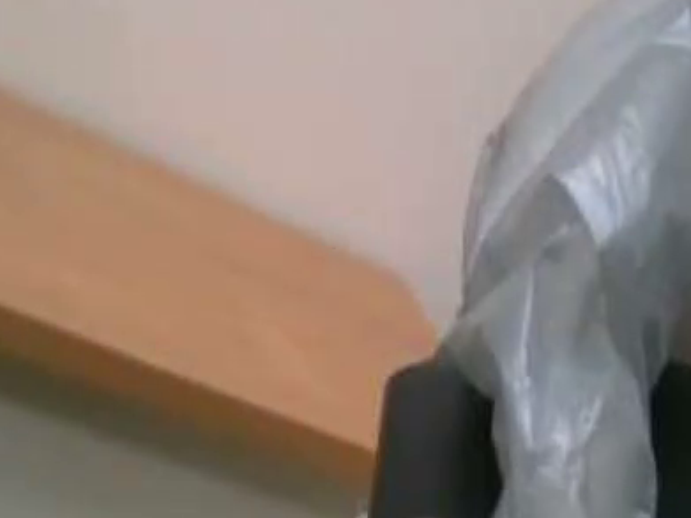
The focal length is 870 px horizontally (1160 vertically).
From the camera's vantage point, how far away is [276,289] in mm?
482

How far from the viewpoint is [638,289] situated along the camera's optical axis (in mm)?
104

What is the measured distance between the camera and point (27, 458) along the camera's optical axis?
0.325 meters

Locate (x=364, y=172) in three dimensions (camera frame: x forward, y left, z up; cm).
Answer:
(66.4, -1.8, 4.9)

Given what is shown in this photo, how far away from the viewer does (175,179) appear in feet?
2.015

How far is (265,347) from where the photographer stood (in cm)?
38.7

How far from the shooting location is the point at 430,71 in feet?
2.165

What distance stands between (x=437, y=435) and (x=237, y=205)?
0.540m

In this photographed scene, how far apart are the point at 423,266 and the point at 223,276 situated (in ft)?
0.853

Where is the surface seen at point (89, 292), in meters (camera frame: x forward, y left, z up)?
(0.348, 0.097, -0.010)

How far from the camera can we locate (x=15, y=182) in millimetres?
433

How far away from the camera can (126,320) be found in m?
0.338

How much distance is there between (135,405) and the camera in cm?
32.4

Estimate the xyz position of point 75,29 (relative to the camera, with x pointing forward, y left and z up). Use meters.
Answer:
(0.618, 0.179, 0.116)
